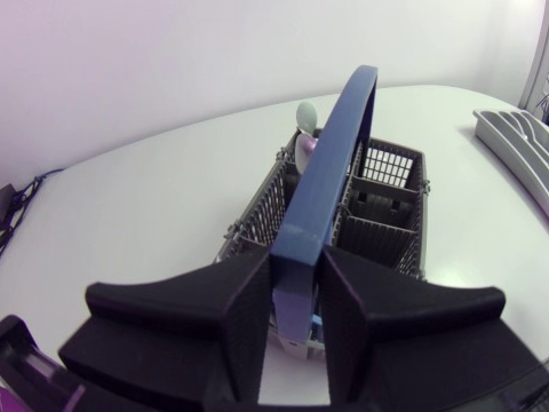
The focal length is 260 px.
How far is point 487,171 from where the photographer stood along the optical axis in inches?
14.88

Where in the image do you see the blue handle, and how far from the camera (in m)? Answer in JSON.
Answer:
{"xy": [327, 172], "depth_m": 0.111}

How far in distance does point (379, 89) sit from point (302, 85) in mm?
220

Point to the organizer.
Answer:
(535,155)

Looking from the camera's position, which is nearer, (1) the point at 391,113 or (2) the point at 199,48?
(2) the point at 199,48

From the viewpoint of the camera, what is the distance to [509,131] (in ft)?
1.291

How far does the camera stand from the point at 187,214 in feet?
1.237

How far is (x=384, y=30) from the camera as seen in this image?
502 mm

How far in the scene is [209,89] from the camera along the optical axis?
51.9 centimetres

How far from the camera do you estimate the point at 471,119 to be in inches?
19.78

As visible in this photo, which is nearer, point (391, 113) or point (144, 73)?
point (144, 73)

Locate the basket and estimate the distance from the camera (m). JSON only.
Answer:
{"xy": [390, 218], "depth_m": 0.253}

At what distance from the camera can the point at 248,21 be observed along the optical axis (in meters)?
0.428

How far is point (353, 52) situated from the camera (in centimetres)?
53.6

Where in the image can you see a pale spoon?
(307, 117)

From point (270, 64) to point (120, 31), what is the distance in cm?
34.0

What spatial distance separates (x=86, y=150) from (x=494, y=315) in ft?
2.348

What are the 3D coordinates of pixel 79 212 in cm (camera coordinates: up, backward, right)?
(-2.0, -39.9, -37.8)

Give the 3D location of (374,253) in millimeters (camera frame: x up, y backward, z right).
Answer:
(-48, -238, 97)

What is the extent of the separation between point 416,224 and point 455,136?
404 mm

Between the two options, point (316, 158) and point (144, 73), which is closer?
point (316, 158)
